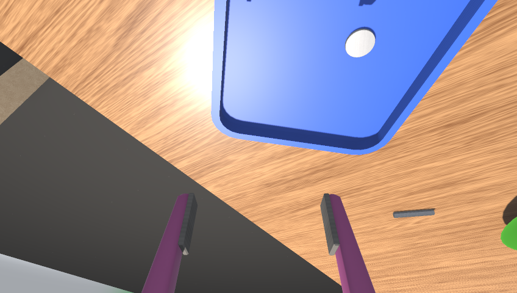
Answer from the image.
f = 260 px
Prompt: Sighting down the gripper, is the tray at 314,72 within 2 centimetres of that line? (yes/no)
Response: No

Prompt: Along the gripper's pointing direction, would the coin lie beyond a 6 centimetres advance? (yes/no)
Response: Yes

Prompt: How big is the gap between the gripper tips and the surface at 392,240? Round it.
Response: 35 centimetres

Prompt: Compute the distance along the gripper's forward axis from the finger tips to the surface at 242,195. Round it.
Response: 11 centimetres

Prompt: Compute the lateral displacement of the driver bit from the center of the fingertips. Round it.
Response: Right by 19 centimetres

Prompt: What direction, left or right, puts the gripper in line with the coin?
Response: Right

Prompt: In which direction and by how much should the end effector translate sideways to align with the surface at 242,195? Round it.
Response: Left by 2 centimetres

